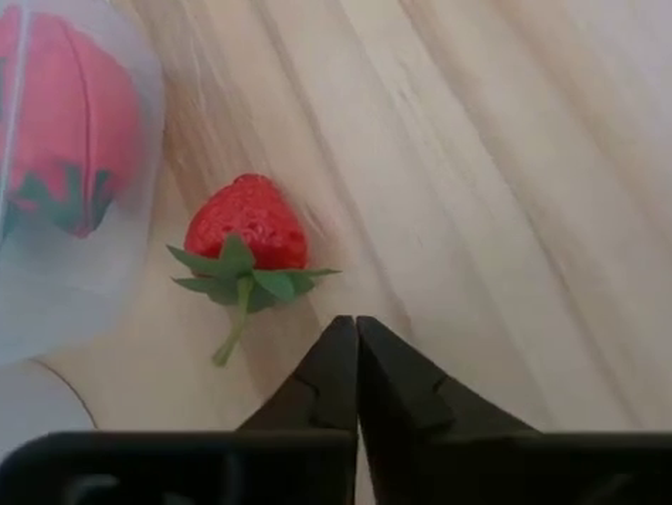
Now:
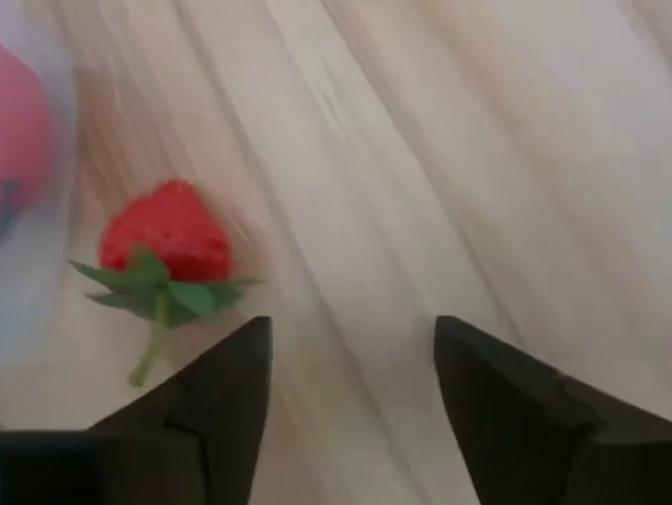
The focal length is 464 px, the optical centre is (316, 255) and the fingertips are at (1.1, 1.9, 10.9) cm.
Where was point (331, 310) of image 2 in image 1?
[399, 299]
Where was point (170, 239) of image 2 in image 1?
[253, 230]
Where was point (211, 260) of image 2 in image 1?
[291, 250]
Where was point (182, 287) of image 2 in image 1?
[265, 275]
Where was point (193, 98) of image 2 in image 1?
[271, 97]
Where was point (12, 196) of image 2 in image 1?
[106, 186]
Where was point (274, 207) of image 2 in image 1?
[347, 201]
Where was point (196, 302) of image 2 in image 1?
[277, 290]
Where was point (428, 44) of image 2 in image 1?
[506, 42]
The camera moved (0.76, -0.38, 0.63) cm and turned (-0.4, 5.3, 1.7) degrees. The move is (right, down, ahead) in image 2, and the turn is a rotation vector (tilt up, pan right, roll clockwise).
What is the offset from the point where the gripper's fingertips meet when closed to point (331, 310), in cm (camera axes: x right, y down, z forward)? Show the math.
Match in image 1: (399, 299)
Lens distortion: small
Without the rotation = (399, 299) rotated by (0.4, -5.3, -1.7) degrees = (356, 293)
Disparity in x = 356 - 331 = 25 px
Pixels from centre = 356 - 316 = 40 px
Depth = (focal length * move right - pixels from centre * move ahead) / disparity = (464 * 0.76 - 40 * 0.63) / 25 = (352.64 - 25.2) / 25 = 327.44 / 25 = 13.1 cm
Right of the camera = (x - centre x) * depth / focal length = (331 - 316) * 13.1 / 464 = 0.4 cm
Down from the camera = (y - centre y) * depth / focal length = (310 - 255) * 13.1 / 464 = 1.6 cm
From the fingertips = (right, down, depth) - fingertips = (0.4, 1.6, 13.1) - (1.1, 1.9, 10.9) = (-0.7, -0.3, 2.2) cm
Between the fingers? no
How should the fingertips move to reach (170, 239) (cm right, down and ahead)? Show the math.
Match in image 1: (253, 230)
Lens distortion: small
Without the rotation = (253, 230) rotated by (0.4, -5.3, -1.7) degrees = (208, 229)
Disparity in x = 208 - 170 = 38 px
Pixels from centre = 208 - 316 = -108 px
Depth = (focal length * move right - pixels from centre * move ahead) / disparity = (464 * 0.76 - (-108) * 0.63) / 38 = (352.64 - (-68.04)) / 38 = 420.68 / 38 = 11.1 cm
Right of the camera = (x - centre x) * depth / focal length = (170 - 316) * 11.1 / 464 = -3.5 cm
Down from the camera = (y - centre y) * depth / focal length = (239 - 255) * 11.1 / 464 = -0.4 cm
From the fingertips = (right, down, depth) - fingertips = (-3.5, -0.4, 11.1) - (1.1, 1.9, 10.9) = (-4.6, -2.3, 0.2) cm
Between the fingers? no
